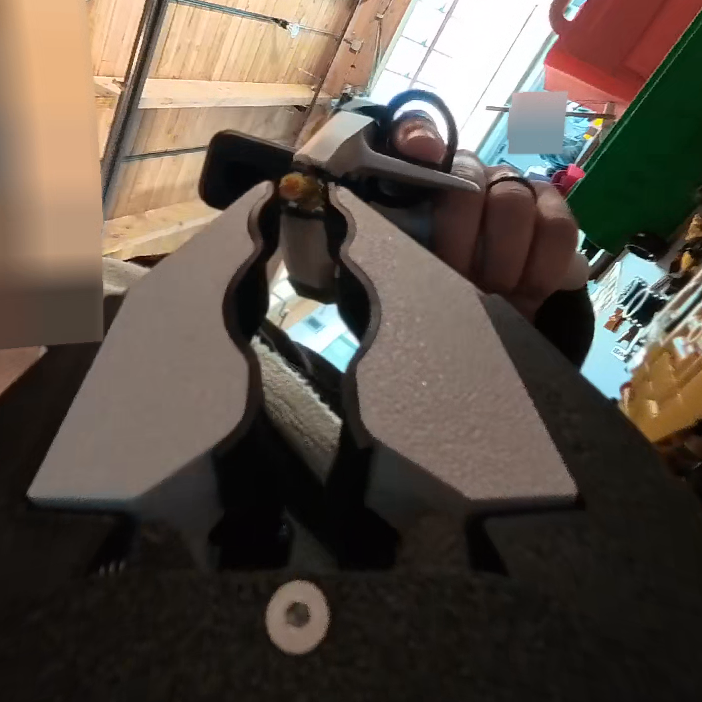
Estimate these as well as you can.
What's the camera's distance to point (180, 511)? I'd estimate 7.0 centimetres.
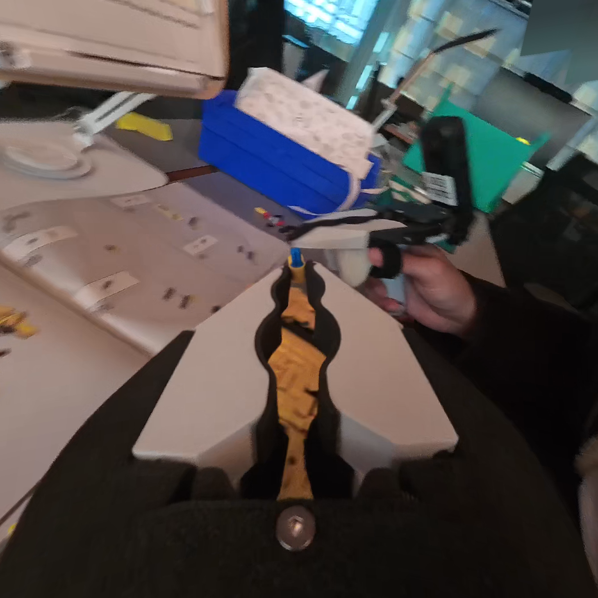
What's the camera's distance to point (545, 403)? I'd estimate 32.9 centimetres.
